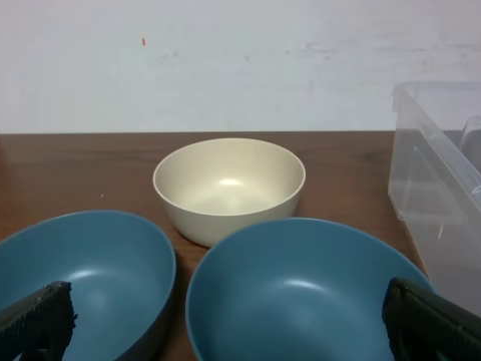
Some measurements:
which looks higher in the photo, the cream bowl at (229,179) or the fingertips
The cream bowl at (229,179)
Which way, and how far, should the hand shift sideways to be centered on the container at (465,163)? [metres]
0.166 metres right
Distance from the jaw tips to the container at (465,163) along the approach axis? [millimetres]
131 millimetres
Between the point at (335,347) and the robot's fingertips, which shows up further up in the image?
The robot's fingertips
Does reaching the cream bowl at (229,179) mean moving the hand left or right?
Right
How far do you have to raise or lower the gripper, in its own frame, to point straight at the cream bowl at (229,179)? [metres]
0.125 metres down
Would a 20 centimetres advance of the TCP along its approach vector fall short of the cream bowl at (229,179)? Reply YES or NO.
YES
